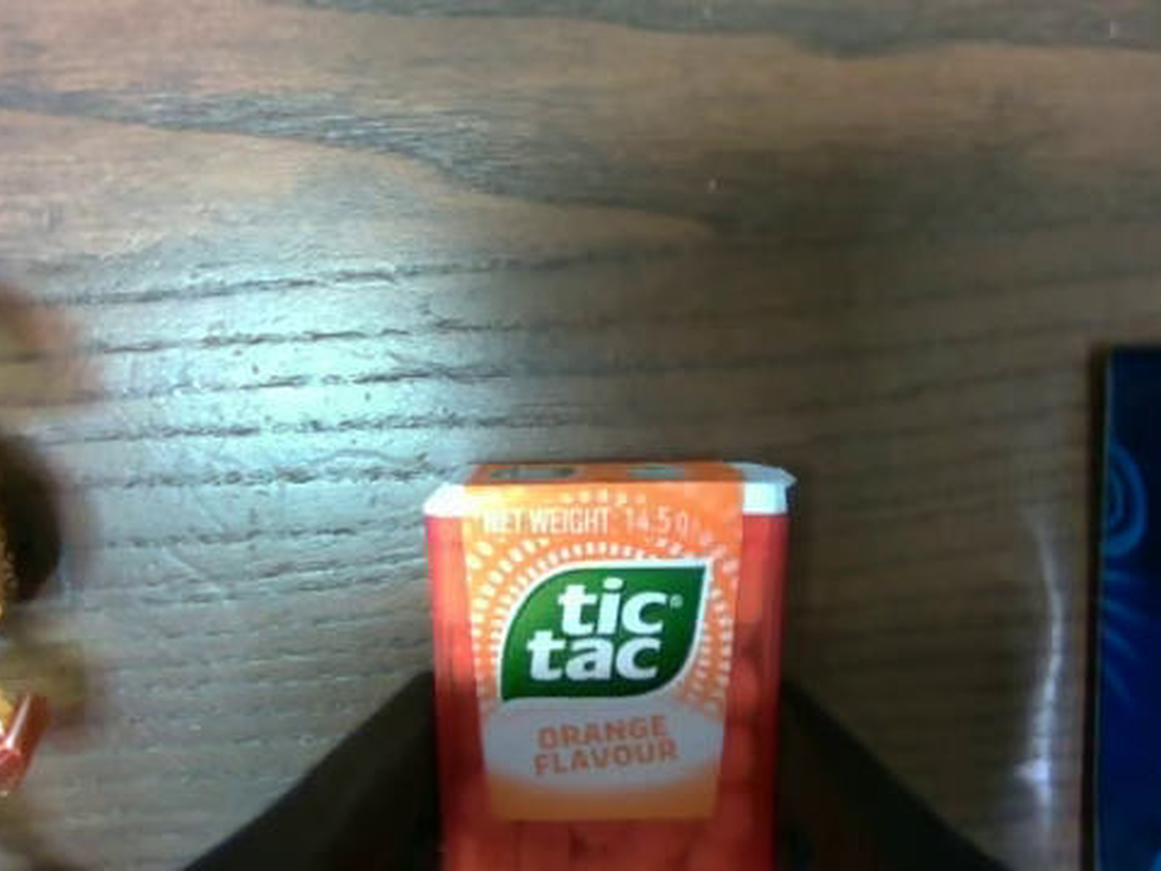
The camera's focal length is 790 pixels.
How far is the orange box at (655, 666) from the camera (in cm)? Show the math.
Physical size ≈ 3.5 cm
Endpoints: (436, 666), (777, 666)
Size in pixels = 777 − 436 = 341 px
Depth = focal length × physical size / size in pixels = 790 × 3.5 / 341 = 8.1 cm
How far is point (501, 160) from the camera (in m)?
0.092
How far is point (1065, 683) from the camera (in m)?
0.101
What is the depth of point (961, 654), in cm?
10.1
